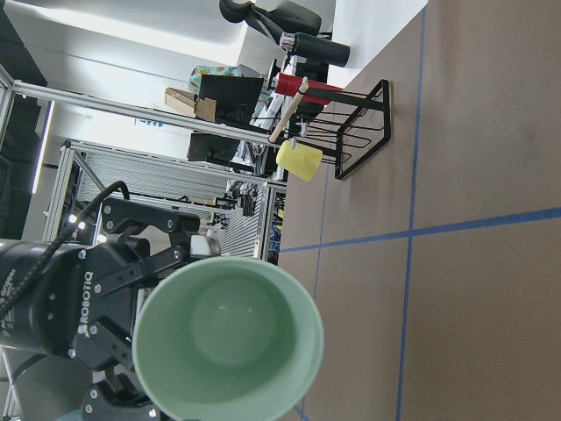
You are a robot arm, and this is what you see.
Q: Relative to the spot at (510, 21), how far back does the spot at (414, 68) sit? Tell me briefly.
A: 210 millimeters farther.
Q: Depth of the spot at (98, 331) from the viewer? Answer in a sentence.
A: I'd estimate 252 millimeters.
Q: Quick one: depth of the spot at (544, 225)? Answer in a sentence.
A: I'd say 403 millimeters.
Q: the depth at the spot at (124, 356)? Tell me briefly.
A: 245 millimeters.
Q: Depth-wise, the spot at (377, 39) or the spot at (517, 308): which comes first? Answer in a sentence.
A: The spot at (517, 308) is nearer.
Q: What's the straight distance from the spot at (414, 68) over to the spot at (377, 39)? Tell me briefly.
A: Estimated: 487 millimeters.
Q: Distance between the spot at (517, 308) and the spot at (98, 331) please
Tell me briefly.
A: Best guess: 397 millimeters.
